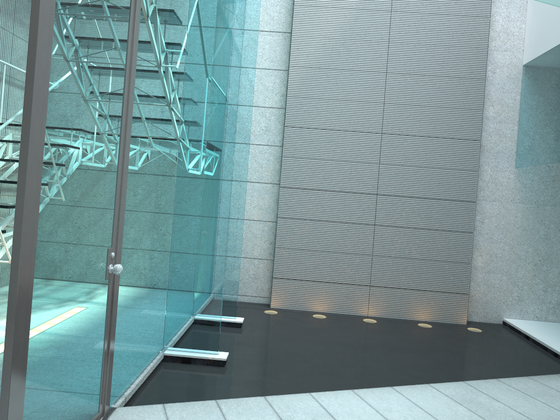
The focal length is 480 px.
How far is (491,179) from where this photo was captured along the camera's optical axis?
506 centimetres

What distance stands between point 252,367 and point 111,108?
1986mm

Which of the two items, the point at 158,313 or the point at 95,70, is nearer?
the point at 95,70

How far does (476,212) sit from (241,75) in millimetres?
2814

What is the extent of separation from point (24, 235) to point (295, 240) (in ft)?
11.8

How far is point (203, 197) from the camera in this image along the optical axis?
3265 millimetres

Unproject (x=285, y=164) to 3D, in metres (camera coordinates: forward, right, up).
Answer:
(4.96, 0.06, 0.30)

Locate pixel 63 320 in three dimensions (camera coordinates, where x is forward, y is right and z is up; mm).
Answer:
(1801, -806, -472)

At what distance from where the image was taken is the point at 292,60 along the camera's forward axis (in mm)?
4965

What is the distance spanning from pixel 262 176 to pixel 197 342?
226 cm

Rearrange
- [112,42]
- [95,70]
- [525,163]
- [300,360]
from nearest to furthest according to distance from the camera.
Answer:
[95,70]
[112,42]
[300,360]
[525,163]

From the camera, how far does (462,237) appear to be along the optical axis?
4.88 meters

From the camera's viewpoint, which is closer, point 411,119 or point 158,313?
point 158,313

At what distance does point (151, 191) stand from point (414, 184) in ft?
9.84

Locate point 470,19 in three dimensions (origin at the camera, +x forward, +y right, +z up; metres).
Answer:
(4.89, 1.92, 1.76)

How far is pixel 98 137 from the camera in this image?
6.54 feet

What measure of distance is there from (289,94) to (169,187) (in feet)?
7.30

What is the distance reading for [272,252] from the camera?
5.14 meters

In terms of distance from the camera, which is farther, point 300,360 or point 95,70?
point 300,360

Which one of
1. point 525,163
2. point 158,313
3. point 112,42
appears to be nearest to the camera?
point 112,42

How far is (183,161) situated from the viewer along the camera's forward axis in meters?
3.27

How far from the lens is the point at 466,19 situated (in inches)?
193

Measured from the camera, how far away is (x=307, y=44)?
16.2 ft
